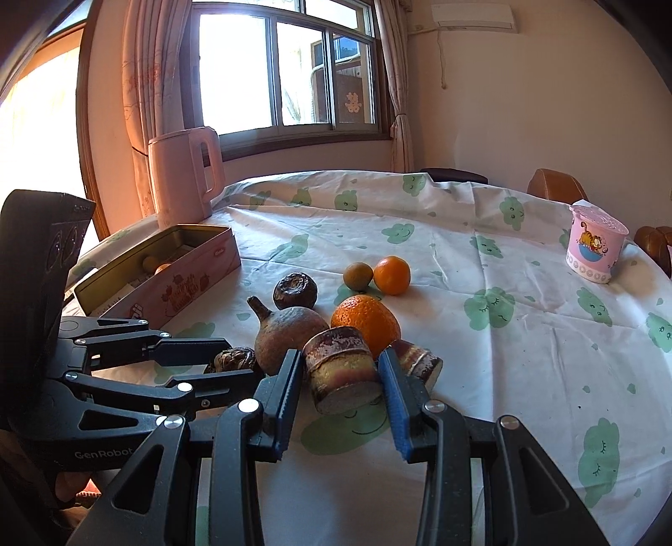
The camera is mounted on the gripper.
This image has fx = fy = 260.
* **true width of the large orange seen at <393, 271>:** 32 mm
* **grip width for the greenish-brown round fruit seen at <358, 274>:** 24 mm
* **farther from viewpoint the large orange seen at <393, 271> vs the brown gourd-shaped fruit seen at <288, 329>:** the large orange
